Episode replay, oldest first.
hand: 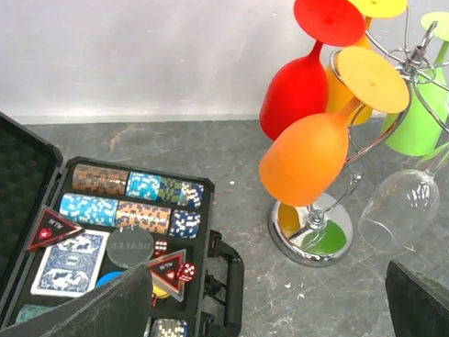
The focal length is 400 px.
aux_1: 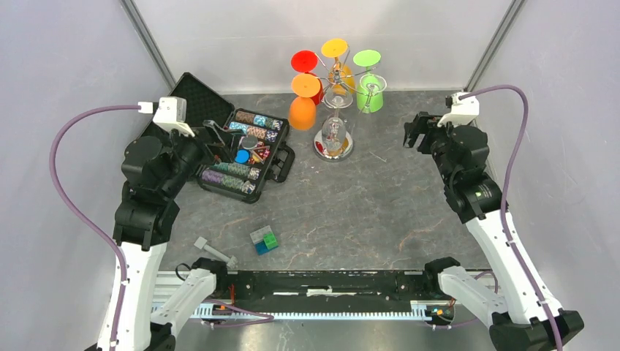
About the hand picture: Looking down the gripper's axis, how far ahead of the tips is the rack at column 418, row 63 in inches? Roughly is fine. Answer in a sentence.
The rack at column 418, row 63 lies ahead of the gripper tips, along the gripper axis, by 12 in.
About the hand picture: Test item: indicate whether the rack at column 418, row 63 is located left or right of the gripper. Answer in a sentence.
Measured against the claw, the rack at column 418, row 63 lies right.
